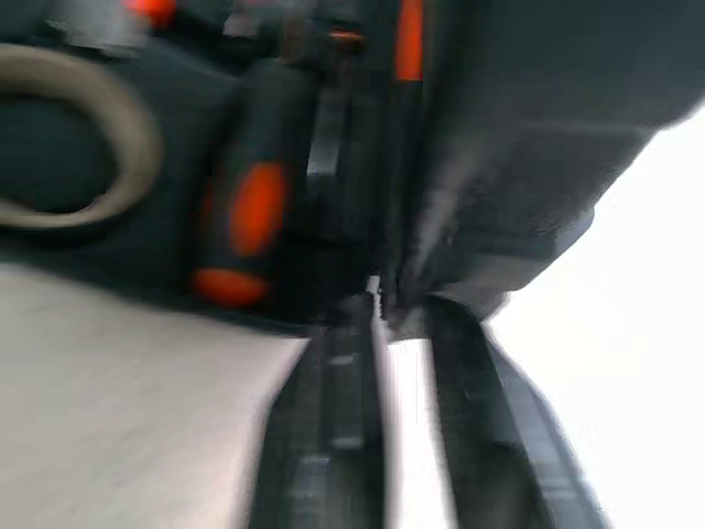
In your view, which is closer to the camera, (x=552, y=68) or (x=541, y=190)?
(x=552, y=68)

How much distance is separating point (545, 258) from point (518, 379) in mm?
20

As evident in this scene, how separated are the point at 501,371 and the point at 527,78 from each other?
4.4 cm

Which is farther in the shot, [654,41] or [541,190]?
[541,190]

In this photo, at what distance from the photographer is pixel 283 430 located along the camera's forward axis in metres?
0.060

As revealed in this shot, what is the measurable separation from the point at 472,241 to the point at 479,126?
0.074ft

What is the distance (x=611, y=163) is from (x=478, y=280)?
1.19 inches

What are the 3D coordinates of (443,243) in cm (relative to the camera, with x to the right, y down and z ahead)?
(1.5, -0.4, 7.1)

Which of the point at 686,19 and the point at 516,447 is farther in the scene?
the point at 516,447

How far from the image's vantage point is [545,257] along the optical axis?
2.84 inches

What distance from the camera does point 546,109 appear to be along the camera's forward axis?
4.6 centimetres

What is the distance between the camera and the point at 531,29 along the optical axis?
3.5 cm

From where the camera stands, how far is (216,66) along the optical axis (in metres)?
0.143

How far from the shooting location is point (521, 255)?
0.071 meters

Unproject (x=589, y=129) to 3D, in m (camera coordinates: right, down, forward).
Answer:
(0.026, -0.015, 0.047)

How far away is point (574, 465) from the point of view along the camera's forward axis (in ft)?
0.189

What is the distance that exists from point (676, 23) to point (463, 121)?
2.4 cm

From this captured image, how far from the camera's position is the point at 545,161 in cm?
5.6

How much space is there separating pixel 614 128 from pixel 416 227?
0.031 meters

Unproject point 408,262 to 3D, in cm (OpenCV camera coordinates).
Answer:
(1.1, -0.1, 7.9)

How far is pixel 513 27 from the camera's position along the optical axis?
0.035 meters
